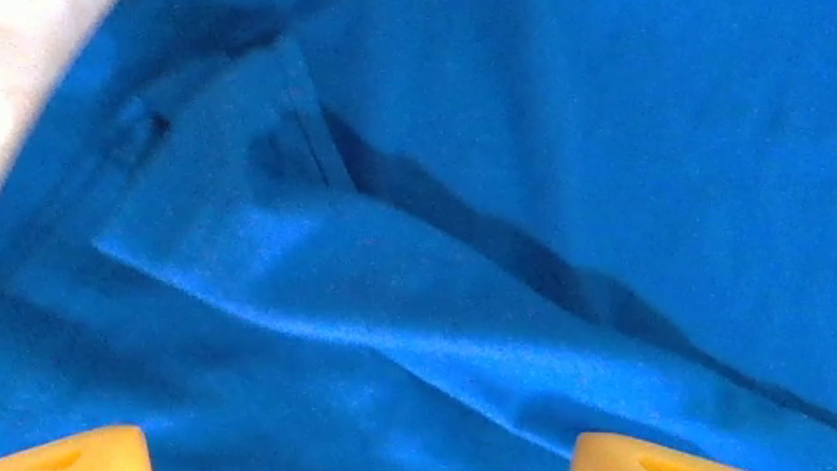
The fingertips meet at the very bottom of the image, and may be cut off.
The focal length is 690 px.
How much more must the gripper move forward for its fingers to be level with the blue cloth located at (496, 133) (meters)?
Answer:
approximately 0.125 meters
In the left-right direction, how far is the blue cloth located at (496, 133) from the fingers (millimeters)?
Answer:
40 millimeters right
